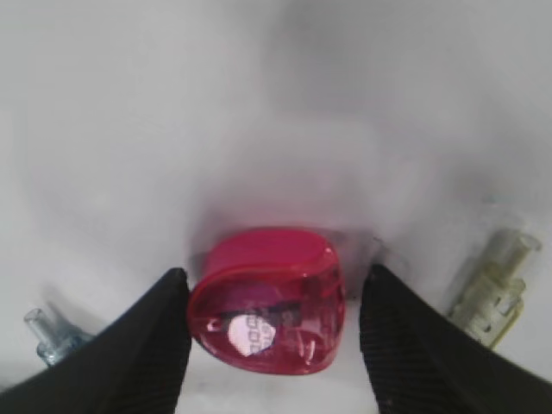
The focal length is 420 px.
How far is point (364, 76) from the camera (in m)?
0.095
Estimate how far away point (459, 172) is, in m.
0.103
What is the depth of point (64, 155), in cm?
11.4
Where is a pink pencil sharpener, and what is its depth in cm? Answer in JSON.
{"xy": [268, 302], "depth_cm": 10.7}
